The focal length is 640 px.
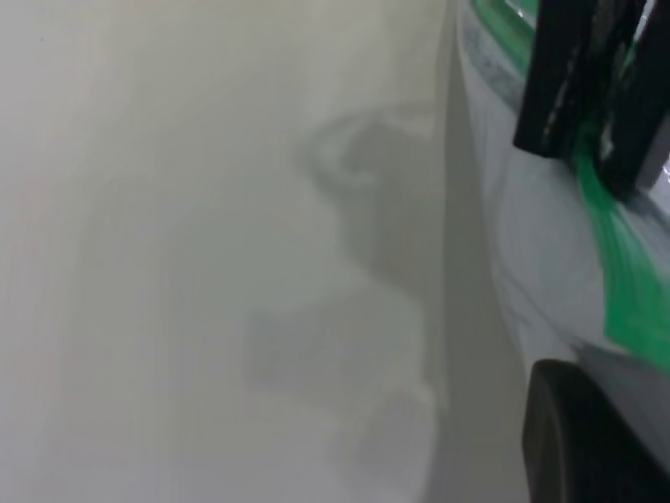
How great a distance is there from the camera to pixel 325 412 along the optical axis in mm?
239

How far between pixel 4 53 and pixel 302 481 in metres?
0.256

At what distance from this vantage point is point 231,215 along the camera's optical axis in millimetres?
274

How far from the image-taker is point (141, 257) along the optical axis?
276 mm

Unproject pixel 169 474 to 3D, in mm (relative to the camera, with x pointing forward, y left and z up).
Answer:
(237, 63, -79)

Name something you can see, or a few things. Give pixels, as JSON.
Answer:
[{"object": "green strip", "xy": [617, 261]}]

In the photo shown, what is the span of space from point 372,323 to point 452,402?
0.043 m

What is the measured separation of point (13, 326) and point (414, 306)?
6.55 inches

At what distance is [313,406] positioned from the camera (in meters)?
0.241

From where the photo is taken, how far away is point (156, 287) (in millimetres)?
269

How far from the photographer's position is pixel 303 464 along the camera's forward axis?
23.0 centimetres

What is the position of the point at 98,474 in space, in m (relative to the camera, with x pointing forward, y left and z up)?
(0.241, 0.091, -0.080)

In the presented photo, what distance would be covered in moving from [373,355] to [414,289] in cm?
3.1

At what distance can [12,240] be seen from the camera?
0.284 m

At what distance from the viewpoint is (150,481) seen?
23.7 cm
